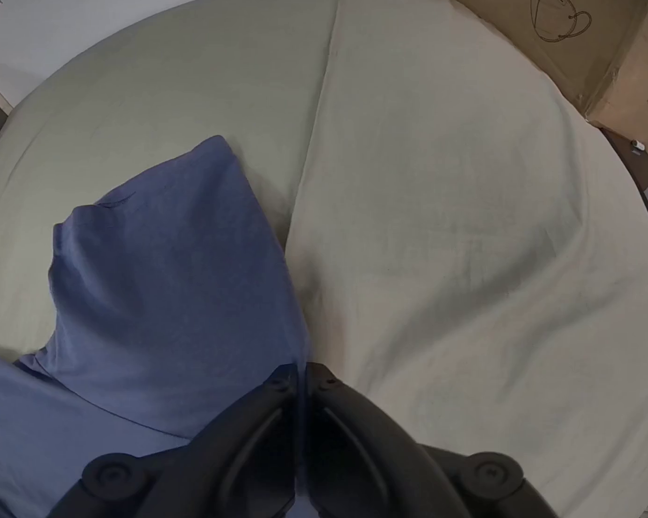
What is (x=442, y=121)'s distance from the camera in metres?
0.185

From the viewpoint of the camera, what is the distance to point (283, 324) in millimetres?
133

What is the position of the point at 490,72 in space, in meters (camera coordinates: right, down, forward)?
(0.207, -0.222, 0.227)

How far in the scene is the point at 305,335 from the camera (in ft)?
0.419

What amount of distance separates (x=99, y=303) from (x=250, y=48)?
0.304 metres

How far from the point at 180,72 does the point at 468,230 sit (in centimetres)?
33.2

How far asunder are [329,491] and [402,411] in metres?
0.057

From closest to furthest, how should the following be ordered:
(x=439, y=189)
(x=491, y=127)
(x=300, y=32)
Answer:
(x=439, y=189) < (x=491, y=127) < (x=300, y=32)

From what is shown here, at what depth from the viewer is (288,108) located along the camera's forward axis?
18.9 centimetres

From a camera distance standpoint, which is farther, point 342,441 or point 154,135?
point 154,135

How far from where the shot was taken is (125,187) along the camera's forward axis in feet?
0.543

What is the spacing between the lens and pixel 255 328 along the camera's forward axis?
13.3 cm

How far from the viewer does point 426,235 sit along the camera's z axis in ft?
0.485

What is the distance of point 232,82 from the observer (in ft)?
0.683

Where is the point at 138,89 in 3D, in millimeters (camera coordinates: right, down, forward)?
(-218, -208, 223)

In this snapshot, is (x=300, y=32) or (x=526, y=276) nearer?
(x=526, y=276)

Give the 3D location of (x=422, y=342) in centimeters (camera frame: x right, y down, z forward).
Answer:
(5.1, 4.2, 12.7)

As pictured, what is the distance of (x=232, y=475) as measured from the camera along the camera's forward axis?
0.145 ft

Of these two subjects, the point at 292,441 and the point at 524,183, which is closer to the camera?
the point at 292,441

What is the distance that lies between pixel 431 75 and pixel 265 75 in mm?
164

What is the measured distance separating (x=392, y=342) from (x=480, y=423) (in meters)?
0.071

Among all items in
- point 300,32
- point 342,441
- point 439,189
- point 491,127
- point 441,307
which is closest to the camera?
point 342,441

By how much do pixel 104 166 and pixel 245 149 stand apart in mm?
145
